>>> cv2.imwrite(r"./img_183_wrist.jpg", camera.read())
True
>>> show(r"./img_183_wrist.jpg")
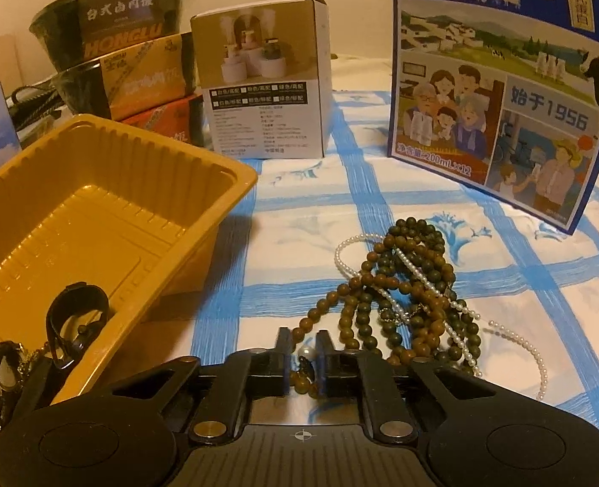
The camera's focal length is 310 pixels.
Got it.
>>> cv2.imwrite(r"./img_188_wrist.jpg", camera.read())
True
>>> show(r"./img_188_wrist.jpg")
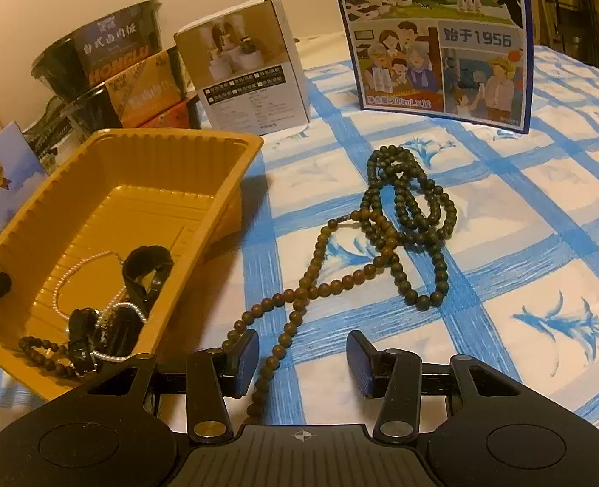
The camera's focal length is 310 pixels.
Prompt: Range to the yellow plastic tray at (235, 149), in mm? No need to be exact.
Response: 290 mm

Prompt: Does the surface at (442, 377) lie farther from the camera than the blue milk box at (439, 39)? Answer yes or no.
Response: no

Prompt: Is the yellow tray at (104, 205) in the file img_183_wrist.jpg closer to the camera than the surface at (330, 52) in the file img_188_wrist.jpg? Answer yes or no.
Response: yes

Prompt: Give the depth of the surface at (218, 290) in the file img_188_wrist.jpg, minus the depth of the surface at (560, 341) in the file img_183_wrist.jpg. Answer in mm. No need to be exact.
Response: 84 mm

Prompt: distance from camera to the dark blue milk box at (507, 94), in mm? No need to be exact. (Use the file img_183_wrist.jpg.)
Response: 215 mm

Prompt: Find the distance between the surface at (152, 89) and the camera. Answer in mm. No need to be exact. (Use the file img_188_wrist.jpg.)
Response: 370 mm

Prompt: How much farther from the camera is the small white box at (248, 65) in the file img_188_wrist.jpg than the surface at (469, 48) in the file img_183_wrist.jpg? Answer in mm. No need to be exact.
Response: 135 mm

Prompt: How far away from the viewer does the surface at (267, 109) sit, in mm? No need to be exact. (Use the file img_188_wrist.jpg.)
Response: 394 mm

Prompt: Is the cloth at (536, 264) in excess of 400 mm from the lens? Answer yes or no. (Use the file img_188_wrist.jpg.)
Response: no

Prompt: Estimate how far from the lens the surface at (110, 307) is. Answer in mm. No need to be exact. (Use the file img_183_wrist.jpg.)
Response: 193 mm

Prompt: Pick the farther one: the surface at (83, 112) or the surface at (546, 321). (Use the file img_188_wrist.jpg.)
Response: the surface at (83, 112)

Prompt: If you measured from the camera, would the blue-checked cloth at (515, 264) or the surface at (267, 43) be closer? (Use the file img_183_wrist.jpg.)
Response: the blue-checked cloth at (515, 264)

